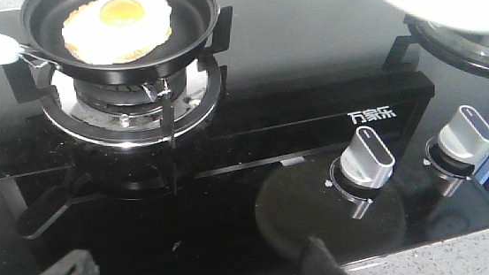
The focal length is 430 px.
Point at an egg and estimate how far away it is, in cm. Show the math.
Pixel: (116, 28)
Endpoints: (65, 40), (169, 18)
Apparent size = √((169 - 65)² + (40 - 18)²) = 106 px
True size ≈ 9.1 cm
Depth = focal length · true size / apparent size = 430 · 9.1 / 106 = 36.9 cm
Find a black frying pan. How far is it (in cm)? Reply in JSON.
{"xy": [194, 12], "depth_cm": 39.2}
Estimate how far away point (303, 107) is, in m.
0.418
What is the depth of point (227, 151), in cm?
38.3
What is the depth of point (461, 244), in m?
0.331
